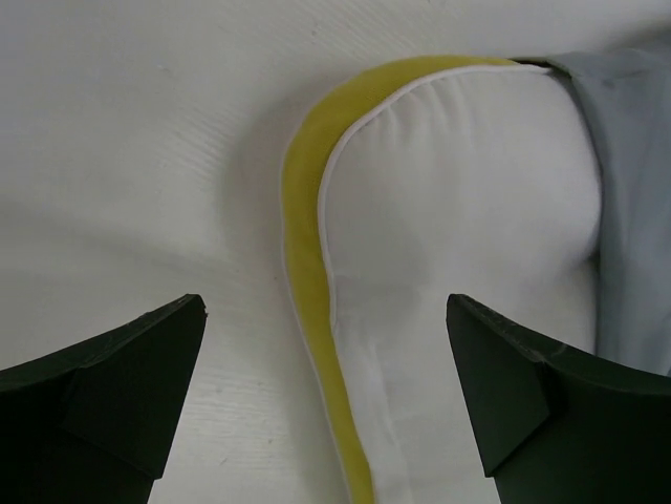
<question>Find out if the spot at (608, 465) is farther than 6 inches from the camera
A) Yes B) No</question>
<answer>B) No</answer>
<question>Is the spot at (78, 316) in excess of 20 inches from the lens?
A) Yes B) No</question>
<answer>B) No</answer>
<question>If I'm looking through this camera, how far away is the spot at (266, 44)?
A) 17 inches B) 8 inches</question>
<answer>B) 8 inches</answer>
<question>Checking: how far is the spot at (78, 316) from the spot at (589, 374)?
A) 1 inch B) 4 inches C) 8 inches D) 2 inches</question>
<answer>C) 8 inches</answer>
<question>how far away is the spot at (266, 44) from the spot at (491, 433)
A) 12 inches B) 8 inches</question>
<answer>B) 8 inches</answer>
